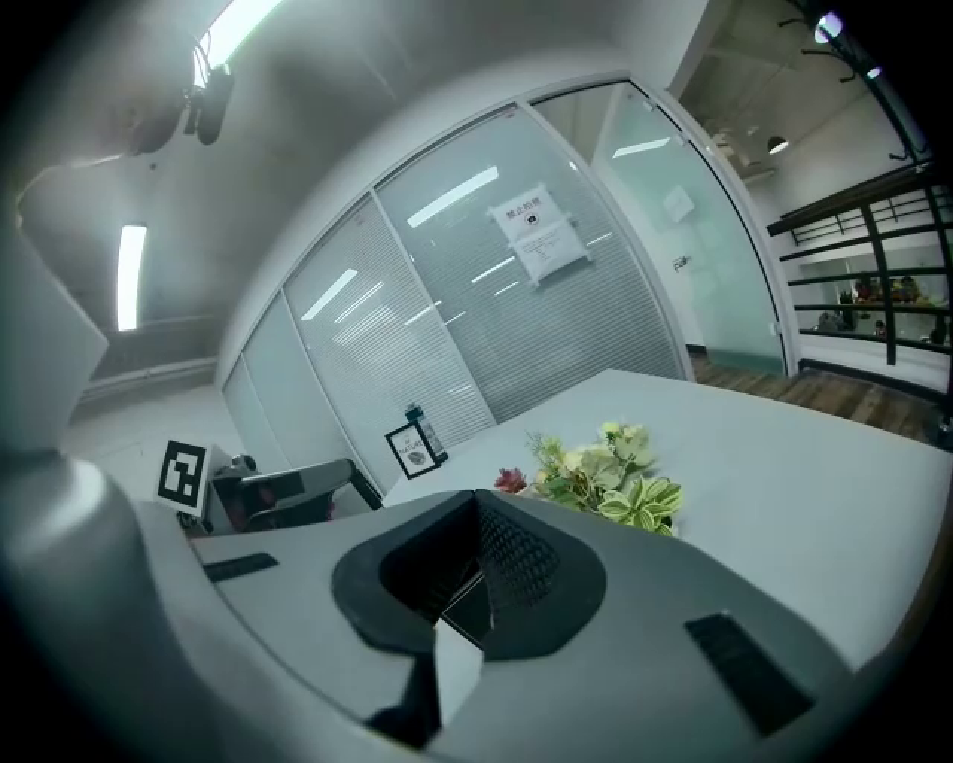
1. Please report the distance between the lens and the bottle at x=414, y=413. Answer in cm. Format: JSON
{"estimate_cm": 85.1}
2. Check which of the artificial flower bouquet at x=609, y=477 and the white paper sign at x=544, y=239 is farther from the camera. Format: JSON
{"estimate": "white paper sign"}
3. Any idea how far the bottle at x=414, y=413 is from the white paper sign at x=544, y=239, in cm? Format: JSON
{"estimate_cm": 105.0}
